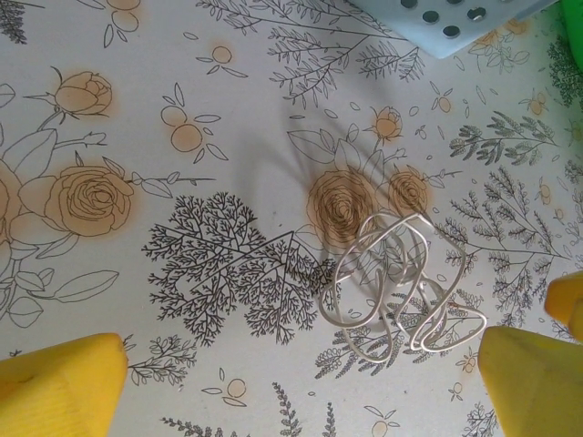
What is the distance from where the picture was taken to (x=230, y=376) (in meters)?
0.14

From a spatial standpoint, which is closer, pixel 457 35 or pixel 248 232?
pixel 248 232

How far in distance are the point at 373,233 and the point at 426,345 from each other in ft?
0.21

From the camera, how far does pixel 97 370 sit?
8.4 cm

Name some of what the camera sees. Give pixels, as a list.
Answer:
- whitish cable knot (392, 286)

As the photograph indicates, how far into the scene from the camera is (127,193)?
132mm

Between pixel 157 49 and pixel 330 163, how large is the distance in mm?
89

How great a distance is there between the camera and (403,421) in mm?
169

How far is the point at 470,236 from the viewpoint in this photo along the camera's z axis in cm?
20.3

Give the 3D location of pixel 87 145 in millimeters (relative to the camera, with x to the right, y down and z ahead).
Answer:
(-76, -27, 129)

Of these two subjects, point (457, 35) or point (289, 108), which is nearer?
point (289, 108)

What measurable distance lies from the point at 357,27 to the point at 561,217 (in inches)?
7.45

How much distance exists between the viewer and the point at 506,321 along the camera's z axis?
0.678 ft

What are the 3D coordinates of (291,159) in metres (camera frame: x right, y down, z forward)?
(-0.001, -0.027, 0.163)

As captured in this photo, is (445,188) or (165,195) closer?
(165,195)

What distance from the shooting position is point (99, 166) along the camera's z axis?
5.11 inches

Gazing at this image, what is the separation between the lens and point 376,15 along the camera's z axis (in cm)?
18.9
